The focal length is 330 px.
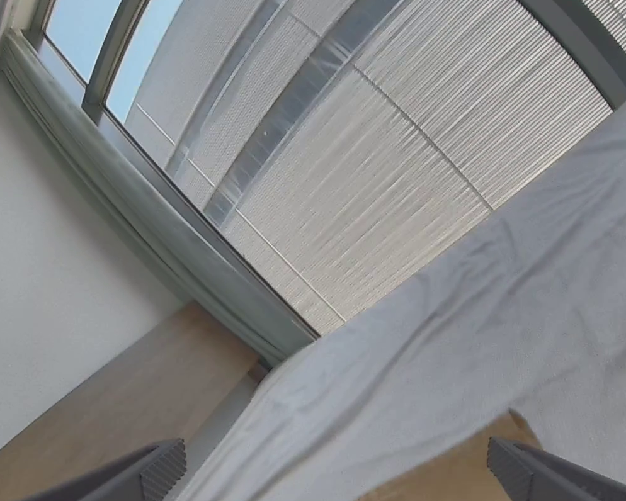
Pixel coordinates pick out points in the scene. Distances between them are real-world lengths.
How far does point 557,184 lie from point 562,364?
19.36 inches

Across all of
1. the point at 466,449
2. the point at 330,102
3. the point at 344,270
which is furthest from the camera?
the point at 344,270

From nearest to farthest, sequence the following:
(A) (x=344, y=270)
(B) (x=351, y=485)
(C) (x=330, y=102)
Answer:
(B) (x=351, y=485)
(C) (x=330, y=102)
(A) (x=344, y=270)

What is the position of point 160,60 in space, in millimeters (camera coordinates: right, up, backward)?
(-676, 842, -1271)

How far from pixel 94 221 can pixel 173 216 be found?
503 millimetres

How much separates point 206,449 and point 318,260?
83.1 centimetres

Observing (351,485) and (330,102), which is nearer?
(351,485)

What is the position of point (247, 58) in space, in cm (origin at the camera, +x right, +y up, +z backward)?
(-24.7, 70.6, -111.1)

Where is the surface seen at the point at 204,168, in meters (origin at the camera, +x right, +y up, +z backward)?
(-0.462, 0.351, -1.359)

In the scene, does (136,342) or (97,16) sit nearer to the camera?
(136,342)

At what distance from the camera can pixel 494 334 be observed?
1.231 ft

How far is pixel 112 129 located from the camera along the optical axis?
1459 millimetres

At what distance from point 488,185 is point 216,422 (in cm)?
128.3

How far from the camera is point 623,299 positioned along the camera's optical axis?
0.754ft

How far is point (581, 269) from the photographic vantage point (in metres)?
0.320

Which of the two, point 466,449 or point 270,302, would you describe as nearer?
point 466,449

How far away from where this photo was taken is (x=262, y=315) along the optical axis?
4.247 ft

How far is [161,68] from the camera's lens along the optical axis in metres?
1.286

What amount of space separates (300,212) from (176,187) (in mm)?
648

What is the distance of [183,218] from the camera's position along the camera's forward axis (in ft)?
4.293

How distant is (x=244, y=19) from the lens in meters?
1.062

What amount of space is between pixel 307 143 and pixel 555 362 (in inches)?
40.73

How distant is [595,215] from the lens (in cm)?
37.2
